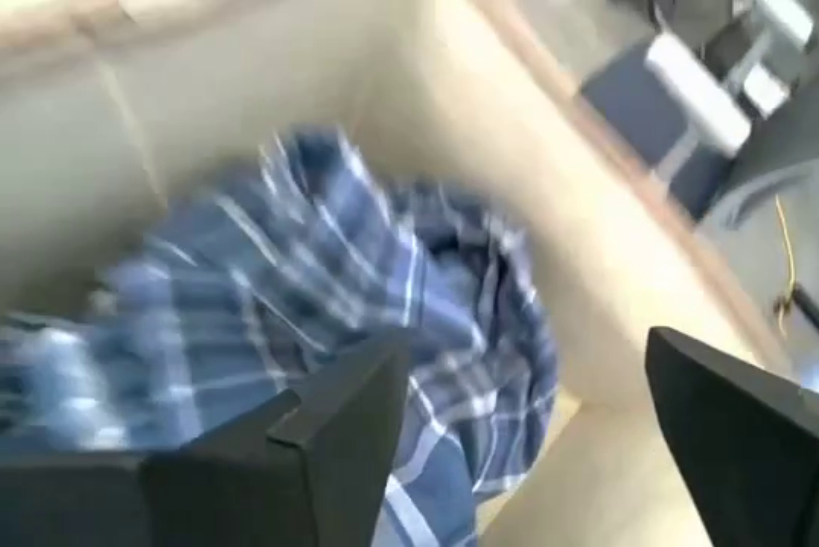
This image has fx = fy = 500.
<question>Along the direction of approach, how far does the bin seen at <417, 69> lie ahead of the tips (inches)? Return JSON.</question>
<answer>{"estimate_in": 7.3}</answer>
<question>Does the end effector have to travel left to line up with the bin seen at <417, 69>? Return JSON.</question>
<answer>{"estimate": true}</answer>
